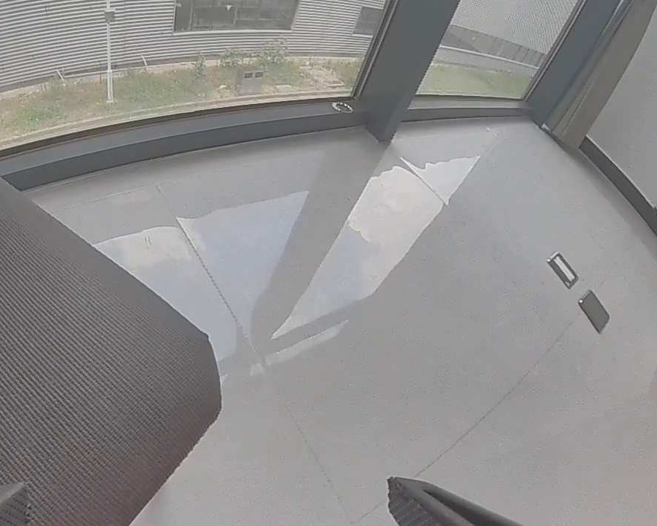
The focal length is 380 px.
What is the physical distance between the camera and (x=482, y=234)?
1193 mm

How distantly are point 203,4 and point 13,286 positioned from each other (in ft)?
2.769

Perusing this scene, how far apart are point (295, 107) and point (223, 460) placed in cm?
96.4

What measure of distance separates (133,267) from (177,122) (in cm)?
42.3

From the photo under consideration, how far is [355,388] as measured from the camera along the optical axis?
0.702m

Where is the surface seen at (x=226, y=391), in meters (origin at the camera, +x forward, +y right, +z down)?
(0.599, -0.160, 0.213)

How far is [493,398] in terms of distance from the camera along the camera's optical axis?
0.826 m

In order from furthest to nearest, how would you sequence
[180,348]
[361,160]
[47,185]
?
[361,160] > [47,185] > [180,348]

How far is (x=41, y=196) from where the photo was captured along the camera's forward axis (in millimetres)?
670

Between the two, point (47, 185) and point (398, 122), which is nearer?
point (47, 185)

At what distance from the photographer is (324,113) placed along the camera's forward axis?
3.769 feet

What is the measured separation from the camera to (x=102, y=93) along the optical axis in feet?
2.381

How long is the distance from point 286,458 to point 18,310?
52.7 cm

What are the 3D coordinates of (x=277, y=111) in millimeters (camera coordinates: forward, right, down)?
(1067, -127, -429)

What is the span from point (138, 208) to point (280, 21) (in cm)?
60.4

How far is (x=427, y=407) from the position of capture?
744 millimetres

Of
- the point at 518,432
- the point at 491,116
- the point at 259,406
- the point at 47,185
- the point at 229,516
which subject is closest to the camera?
the point at 229,516

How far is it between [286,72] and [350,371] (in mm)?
827

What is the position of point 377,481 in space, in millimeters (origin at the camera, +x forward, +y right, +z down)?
(611, 101, 362)

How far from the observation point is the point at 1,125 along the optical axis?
23.36 inches

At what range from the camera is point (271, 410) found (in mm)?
611

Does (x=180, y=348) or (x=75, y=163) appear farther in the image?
(x=75, y=163)

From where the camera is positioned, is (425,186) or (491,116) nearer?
(425,186)
